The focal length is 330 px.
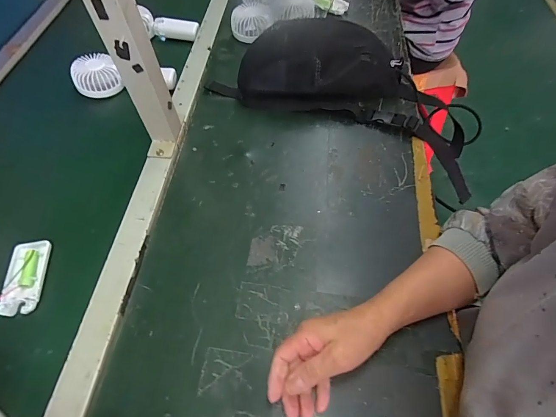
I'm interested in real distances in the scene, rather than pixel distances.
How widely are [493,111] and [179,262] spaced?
1576 millimetres

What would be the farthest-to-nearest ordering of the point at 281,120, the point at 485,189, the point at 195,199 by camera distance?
the point at 485,189
the point at 281,120
the point at 195,199

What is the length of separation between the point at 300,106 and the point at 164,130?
9.12 inches

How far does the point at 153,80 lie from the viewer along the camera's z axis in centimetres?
44.1

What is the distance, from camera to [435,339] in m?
0.373

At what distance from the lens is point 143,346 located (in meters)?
0.383

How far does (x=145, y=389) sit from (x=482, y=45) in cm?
190.4

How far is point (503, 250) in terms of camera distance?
34.3 centimetres

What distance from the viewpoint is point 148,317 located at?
1.316 ft

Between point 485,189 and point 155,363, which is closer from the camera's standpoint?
point 155,363

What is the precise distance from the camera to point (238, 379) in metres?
0.361

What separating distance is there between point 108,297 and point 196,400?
0.165 meters

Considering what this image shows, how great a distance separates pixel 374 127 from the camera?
544mm

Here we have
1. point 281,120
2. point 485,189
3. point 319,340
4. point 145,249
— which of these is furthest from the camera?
point 485,189

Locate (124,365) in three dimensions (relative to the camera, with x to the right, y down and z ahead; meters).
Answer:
(-0.173, 0.178, 0.372)

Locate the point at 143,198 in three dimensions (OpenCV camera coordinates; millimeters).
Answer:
(-197, -14, 481)

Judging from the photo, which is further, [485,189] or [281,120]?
[485,189]

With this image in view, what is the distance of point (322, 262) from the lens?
0.429m

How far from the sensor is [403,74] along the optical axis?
54.9 centimetres

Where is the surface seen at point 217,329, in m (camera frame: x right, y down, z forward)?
(-0.072, 0.144, 0.392)

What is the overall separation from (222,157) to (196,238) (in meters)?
0.146

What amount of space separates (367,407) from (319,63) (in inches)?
18.95

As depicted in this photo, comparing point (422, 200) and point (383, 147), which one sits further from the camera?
point (383, 147)
